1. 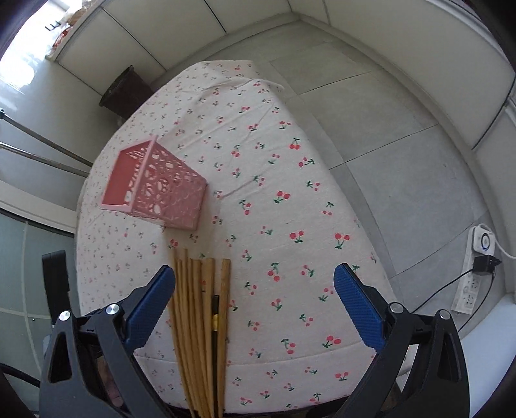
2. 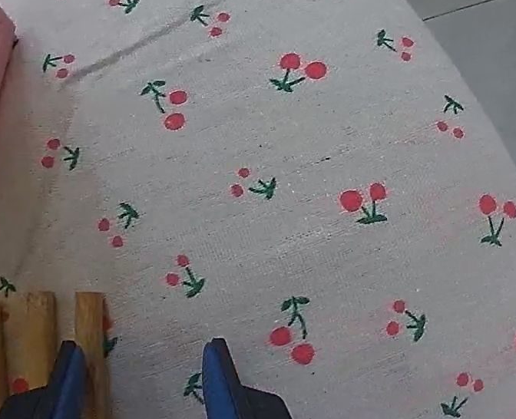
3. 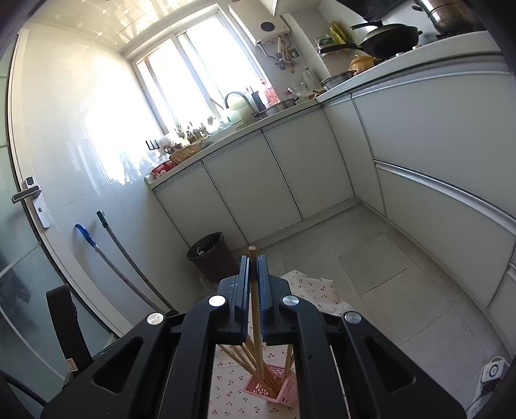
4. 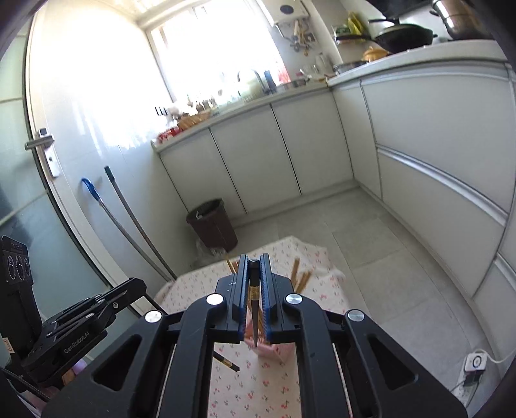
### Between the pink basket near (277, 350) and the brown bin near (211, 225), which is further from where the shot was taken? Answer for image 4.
the brown bin

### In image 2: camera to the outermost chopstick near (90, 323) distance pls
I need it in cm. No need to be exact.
Roughly 12 cm.

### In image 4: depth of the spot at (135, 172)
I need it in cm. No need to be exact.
Close to 94 cm.

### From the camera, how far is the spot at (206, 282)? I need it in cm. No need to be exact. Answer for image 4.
It's 65 cm away.

